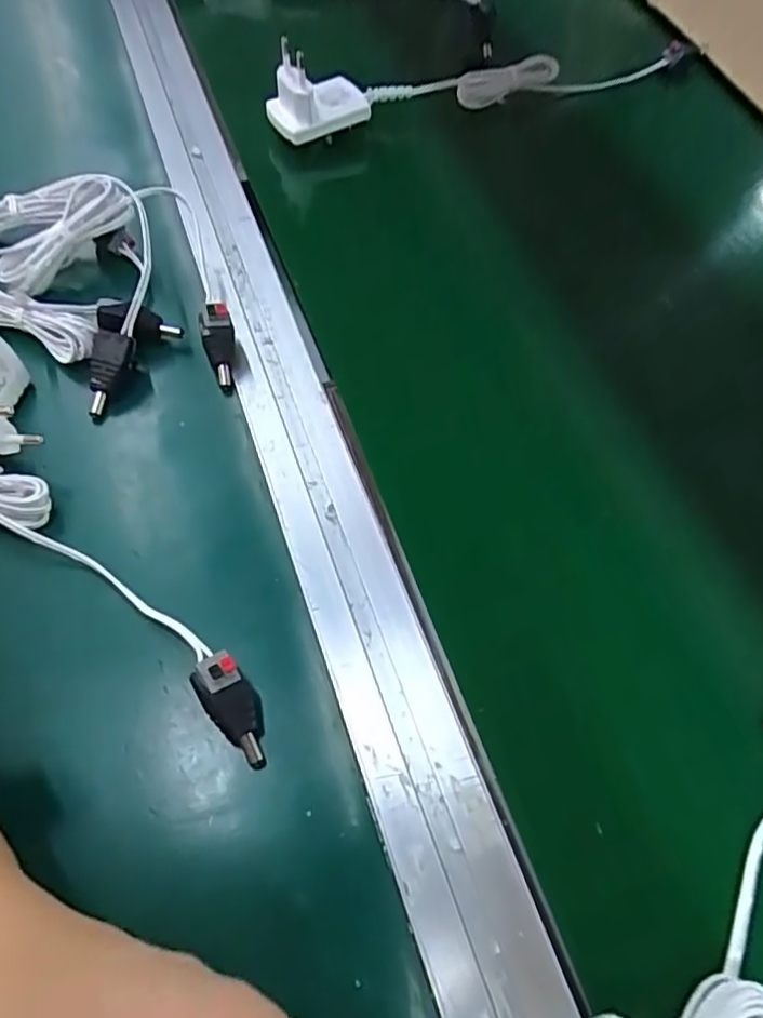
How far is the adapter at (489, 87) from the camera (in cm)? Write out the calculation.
Edge pixels: (281, 47), (695, 52)
Actual size ≈ 28.4 cm
Apparent size = √((695 - 281)² + (52 - 47)²) = 414 px
Focal length ≈ 650 px
Distance = focal length · actual size / apparent size = 650 · 28.4 / 414 = 44.6 cm
